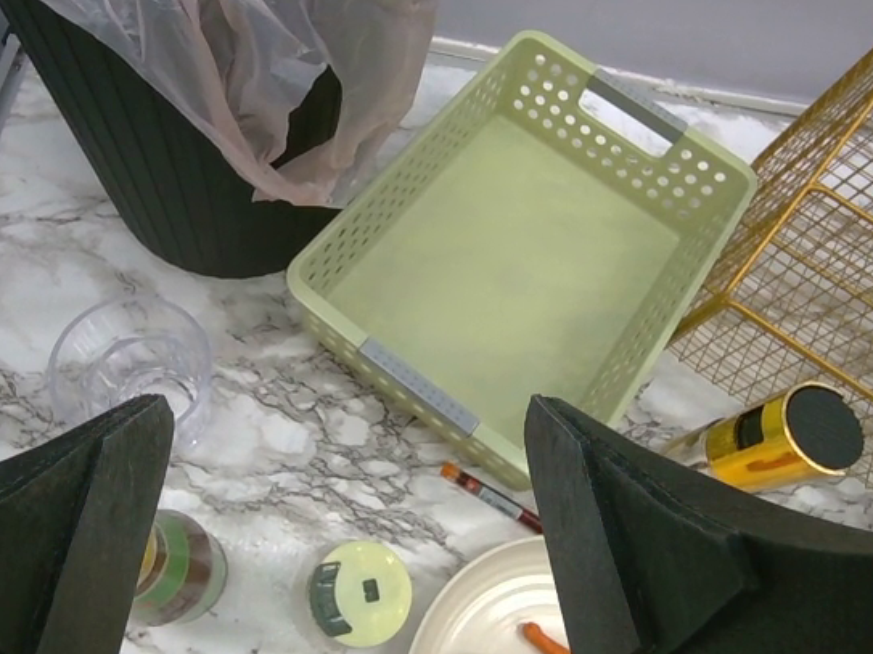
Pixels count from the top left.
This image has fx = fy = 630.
- Would shoving the black ribbed bin at pixel (x=182, y=200) rightward bring it closer to the middle of the picture?
- Yes
- To drag the black ribbed bin at pixel (x=182, y=200) toward the middle of the image, which side of it do you hold, right or left?
- Right
